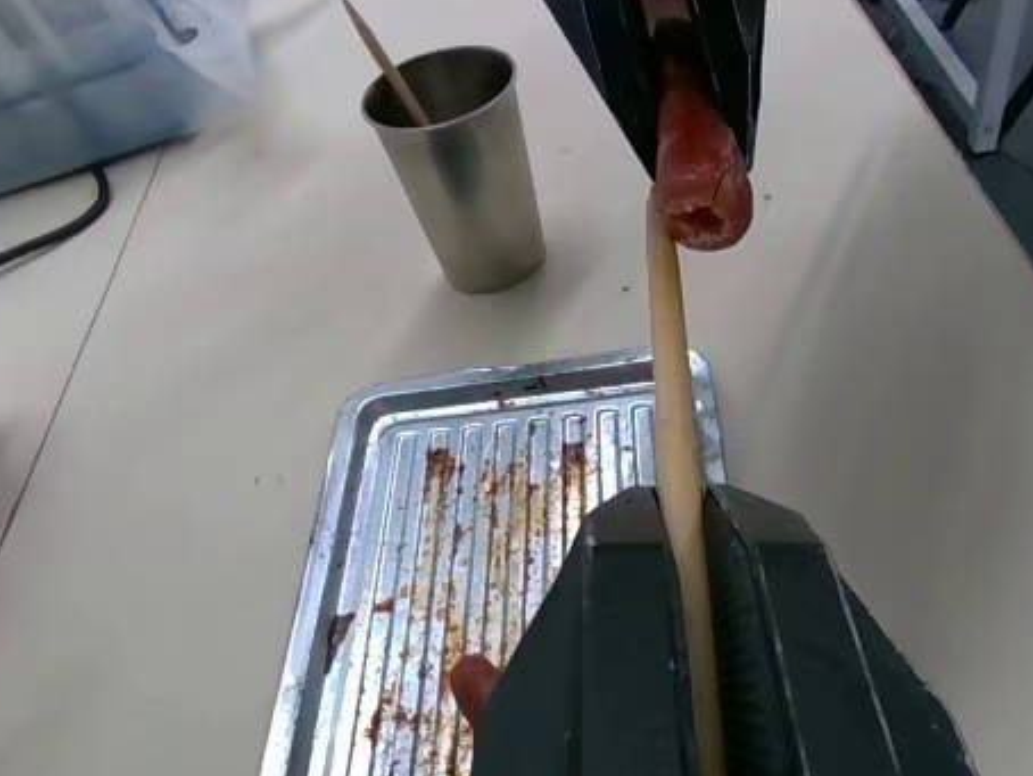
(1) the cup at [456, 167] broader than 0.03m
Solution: Yes
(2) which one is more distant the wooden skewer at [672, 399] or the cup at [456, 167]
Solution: cup
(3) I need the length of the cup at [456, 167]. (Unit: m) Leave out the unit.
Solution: 0.098
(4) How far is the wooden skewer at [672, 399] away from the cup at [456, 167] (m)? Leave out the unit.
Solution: 0.258
